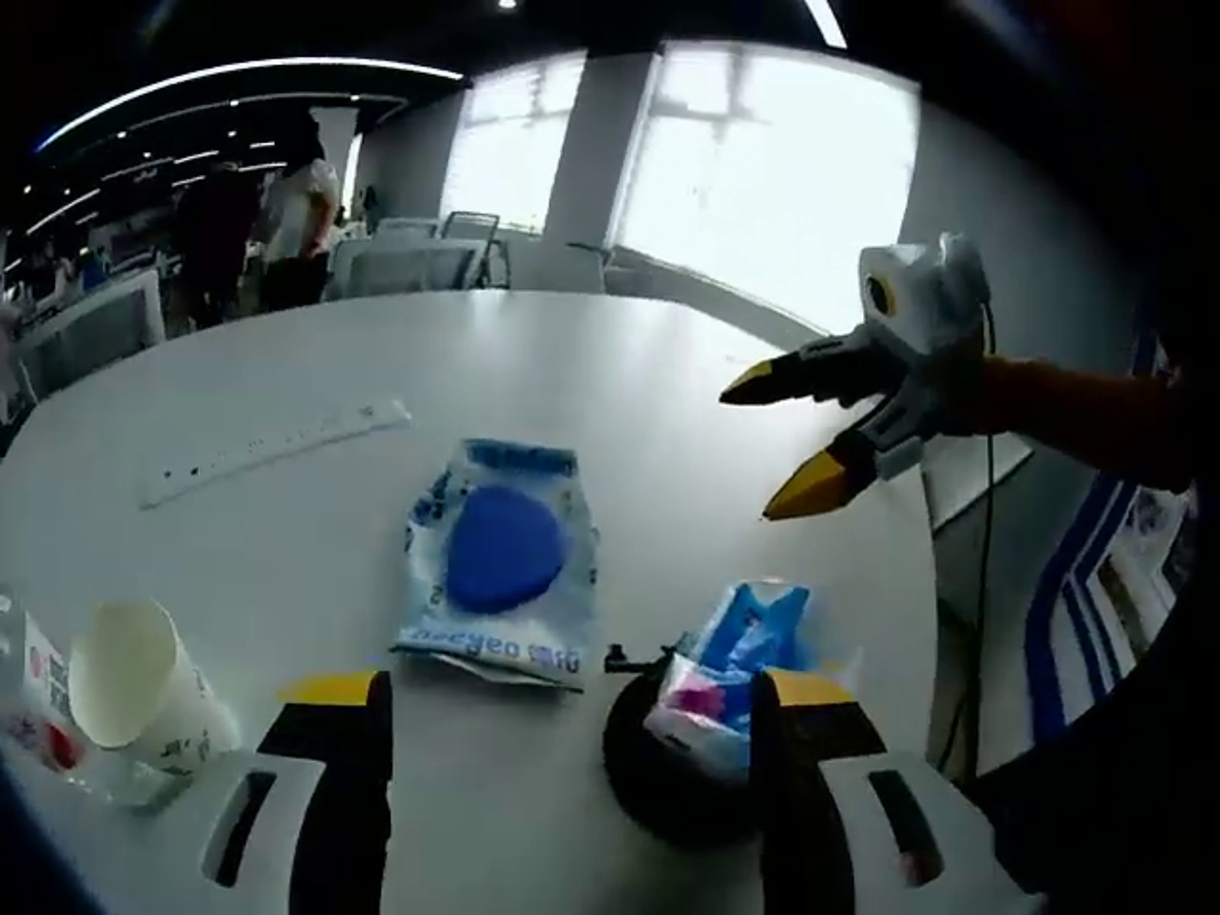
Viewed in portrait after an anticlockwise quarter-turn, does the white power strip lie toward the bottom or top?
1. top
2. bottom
2.

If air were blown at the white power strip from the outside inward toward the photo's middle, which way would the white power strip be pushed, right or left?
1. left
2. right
2.

